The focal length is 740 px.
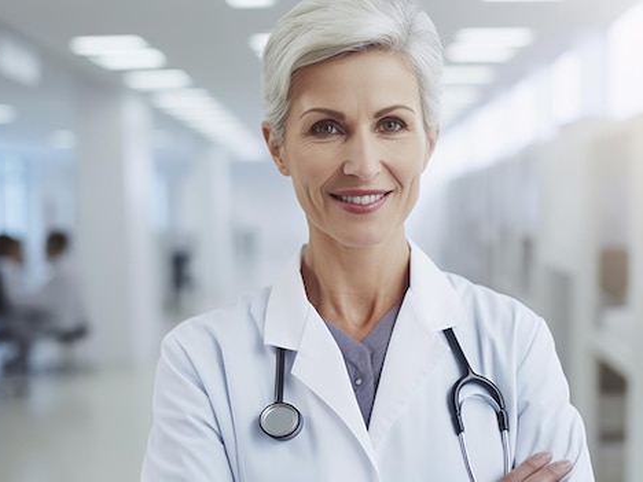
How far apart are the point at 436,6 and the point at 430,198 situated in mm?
6433

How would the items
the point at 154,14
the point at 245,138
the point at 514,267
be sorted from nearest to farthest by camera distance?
1. the point at 154,14
2. the point at 514,267
3. the point at 245,138

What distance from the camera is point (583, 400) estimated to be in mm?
3034

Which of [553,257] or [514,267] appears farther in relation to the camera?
[514,267]

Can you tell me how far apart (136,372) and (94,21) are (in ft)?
9.79

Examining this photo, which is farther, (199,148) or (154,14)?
(199,148)

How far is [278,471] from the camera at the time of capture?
0.97 m

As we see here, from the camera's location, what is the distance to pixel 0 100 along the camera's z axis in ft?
22.7

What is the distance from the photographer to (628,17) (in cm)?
311

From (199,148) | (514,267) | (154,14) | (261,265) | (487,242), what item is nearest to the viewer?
(154,14)

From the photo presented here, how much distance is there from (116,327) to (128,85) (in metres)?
1.85

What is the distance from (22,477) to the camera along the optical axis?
352 centimetres

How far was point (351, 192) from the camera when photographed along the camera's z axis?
3.14 ft

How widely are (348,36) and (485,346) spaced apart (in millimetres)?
480

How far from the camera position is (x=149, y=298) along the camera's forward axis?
243 inches

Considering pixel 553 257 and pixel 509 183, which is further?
pixel 509 183

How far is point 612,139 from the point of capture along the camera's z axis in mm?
2825

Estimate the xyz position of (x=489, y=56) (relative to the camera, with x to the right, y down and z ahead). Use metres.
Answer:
(0.88, -0.96, 3.83)

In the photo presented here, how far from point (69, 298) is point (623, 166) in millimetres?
4044

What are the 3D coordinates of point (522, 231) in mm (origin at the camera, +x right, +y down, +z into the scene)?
(1198, -57, 4371)

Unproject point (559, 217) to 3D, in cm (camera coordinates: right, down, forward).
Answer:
(106, -10, 325)

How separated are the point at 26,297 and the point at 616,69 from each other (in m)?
4.49

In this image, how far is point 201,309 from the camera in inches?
355
